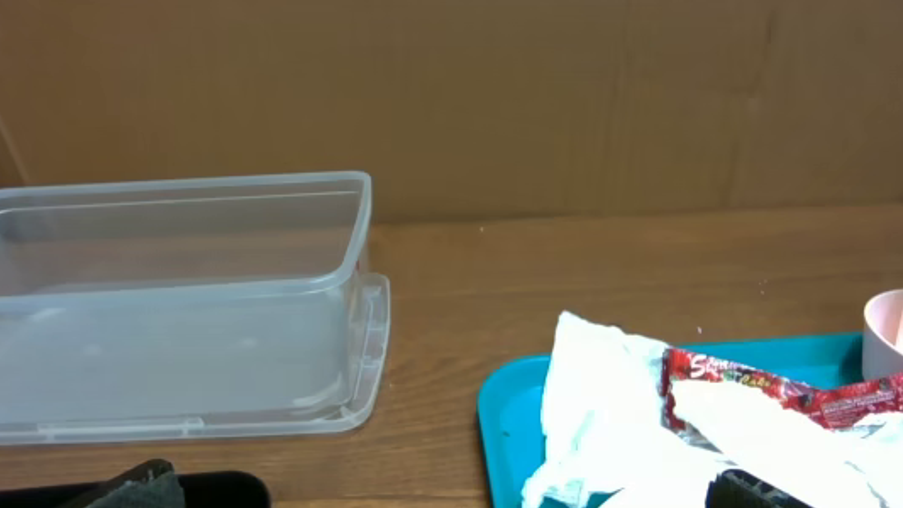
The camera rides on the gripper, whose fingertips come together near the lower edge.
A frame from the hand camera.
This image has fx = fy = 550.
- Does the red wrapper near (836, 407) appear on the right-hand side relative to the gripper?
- yes
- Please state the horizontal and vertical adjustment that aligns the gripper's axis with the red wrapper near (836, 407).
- 210 millimetres to the right / 111 millimetres down
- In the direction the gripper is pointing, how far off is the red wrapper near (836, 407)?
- 167 millimetres
